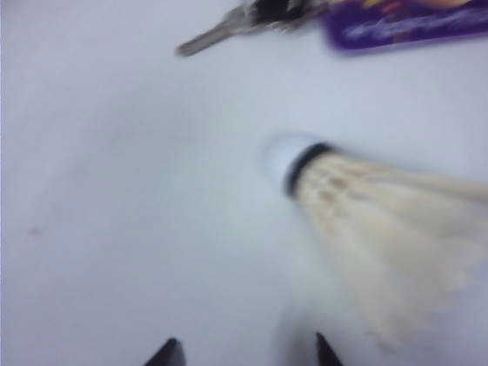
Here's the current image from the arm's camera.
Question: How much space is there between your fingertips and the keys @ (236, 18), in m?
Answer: 0.172 m.

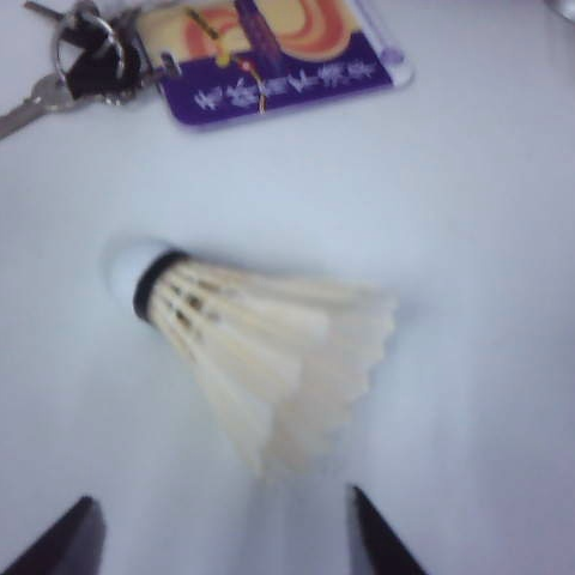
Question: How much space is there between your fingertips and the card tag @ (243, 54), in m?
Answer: 0.196 m.

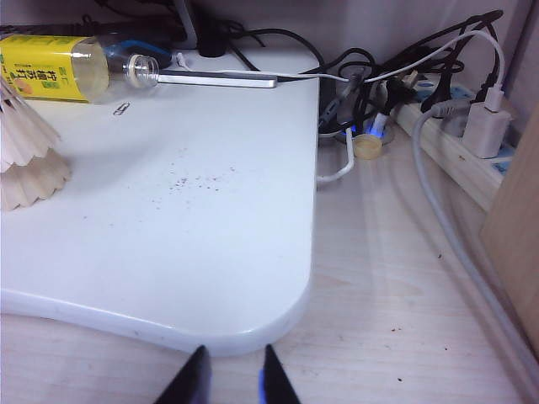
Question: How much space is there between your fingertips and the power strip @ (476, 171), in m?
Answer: 0.322 m.

